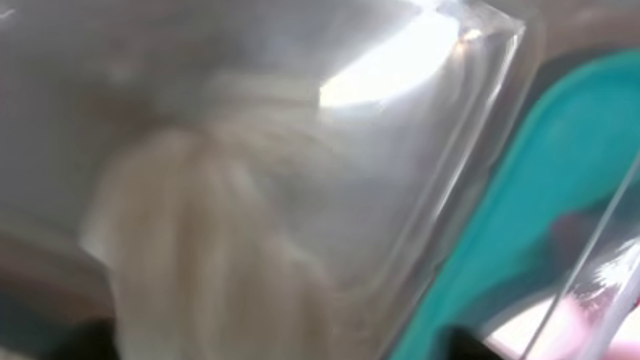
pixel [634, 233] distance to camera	25.8cm
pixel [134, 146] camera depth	22.5cm
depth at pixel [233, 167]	23.3cm
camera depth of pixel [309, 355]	26.4cm
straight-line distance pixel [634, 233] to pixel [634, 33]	9.3cm
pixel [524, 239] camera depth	25.9cm
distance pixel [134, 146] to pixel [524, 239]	18.7cm
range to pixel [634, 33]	24.0cm
